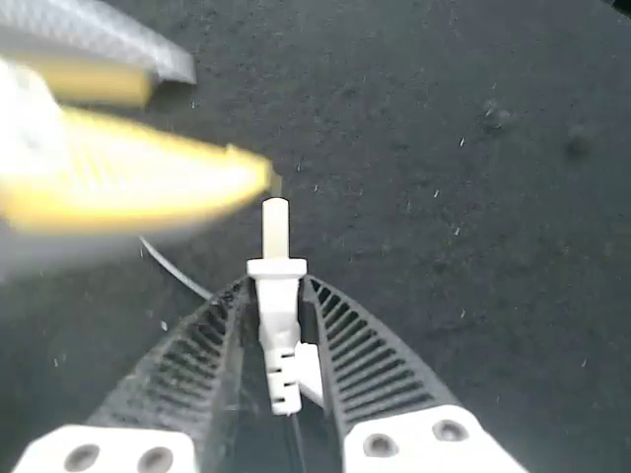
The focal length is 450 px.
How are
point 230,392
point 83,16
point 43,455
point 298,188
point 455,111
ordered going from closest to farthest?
point 43,455 < point 230,392 < point 83,16 < point 298,188 < point 455,111

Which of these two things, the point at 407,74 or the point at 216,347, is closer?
the point at 216,347

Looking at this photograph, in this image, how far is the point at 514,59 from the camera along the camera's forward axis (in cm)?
30.3

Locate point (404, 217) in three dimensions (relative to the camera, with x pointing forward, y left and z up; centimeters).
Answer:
(23.6, -5.0, 0.7)

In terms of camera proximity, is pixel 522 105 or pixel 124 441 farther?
pixel 522 105

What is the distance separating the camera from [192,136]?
0.24 meters

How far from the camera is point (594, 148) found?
0.27m

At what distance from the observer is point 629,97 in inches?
11.76

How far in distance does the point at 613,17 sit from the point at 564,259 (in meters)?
0.23

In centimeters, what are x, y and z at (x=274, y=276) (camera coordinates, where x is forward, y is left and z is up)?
(12.0, 1.0, -1.3)

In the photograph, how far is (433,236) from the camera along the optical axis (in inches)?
9.15

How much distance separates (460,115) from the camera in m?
0.27

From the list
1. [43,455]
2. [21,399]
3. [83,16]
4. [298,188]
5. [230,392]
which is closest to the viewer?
[43,455]

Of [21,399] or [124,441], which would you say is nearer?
[124,441]

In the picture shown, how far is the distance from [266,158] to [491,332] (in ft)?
0.47

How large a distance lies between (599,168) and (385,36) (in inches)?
6.13

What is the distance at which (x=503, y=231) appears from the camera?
23.9cm

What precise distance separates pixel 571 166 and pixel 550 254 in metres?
0.07

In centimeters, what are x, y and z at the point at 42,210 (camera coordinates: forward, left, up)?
(7.4, 4.4, 0.3)

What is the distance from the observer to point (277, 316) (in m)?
0.12

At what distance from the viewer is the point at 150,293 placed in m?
0.20

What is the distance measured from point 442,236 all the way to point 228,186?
0.505 feet

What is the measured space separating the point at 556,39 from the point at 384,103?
0.15m
